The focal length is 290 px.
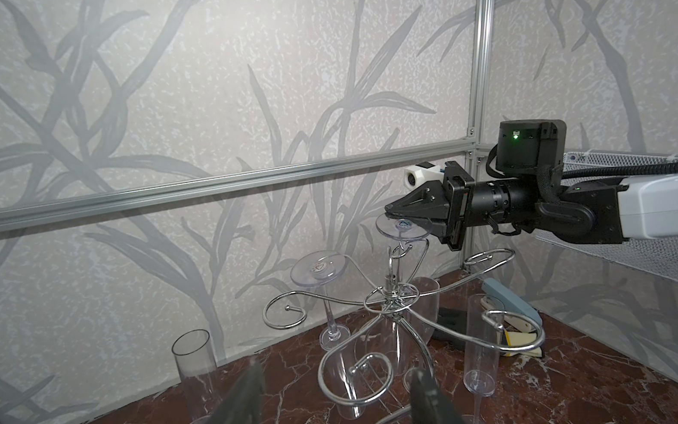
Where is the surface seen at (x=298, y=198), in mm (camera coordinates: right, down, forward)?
(-100, -30, 700)

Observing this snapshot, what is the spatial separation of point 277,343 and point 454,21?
0.914 meters

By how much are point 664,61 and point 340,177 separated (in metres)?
0.653

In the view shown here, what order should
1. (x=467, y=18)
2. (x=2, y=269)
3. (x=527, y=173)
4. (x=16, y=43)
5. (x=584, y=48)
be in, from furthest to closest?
(x=467, y=18), (x=584, y=48), (x=2, y=269), (x=16, y=43), (x=527, y=173)

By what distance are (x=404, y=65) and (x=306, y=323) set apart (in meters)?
0.684

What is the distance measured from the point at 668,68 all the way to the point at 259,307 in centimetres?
94.5

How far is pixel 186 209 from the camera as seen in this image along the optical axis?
0.590 metres

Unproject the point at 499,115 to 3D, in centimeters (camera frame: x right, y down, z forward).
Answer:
(45.9, -25.7, 84.1)

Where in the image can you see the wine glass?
(397, 230)

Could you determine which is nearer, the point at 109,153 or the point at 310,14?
the point at 109,153

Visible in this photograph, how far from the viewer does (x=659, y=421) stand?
1.574 feet

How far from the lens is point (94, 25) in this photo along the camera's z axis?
1.533ft

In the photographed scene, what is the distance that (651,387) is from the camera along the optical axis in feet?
1.761

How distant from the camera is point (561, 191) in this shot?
0.366m

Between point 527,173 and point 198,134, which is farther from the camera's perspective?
point 198,134

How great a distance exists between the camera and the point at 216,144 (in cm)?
59.1

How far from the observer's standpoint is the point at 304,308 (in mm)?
776

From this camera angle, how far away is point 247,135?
2.022 feet
